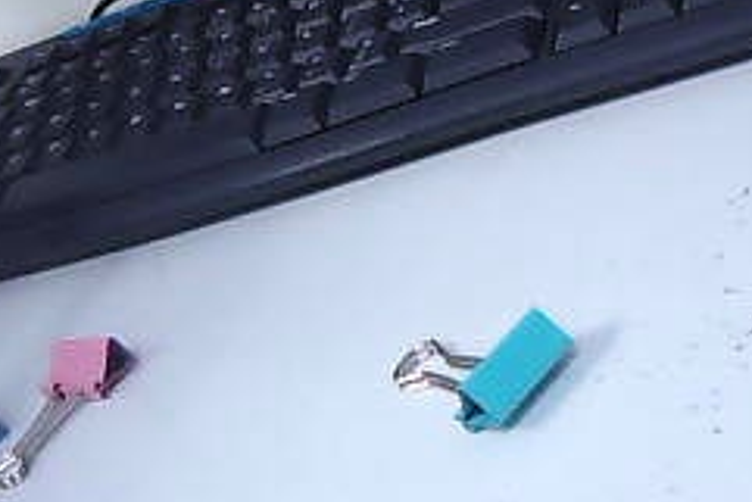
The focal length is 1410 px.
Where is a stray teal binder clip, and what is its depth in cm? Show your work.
Pixel: (497, 385)
Opposite edges: (452, 395), (538, 309)
Size in pixels = sqrt((538 - 452)^2 + (395 - 309)^2) = 122 px
True size: about 2.6 cm
Depth = focal length * true size / size in pixels = 1410 * 2.6 / 122 = 30.0 cm
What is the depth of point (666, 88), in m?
0.388
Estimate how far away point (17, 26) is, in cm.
75.2
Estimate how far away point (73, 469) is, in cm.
36.8
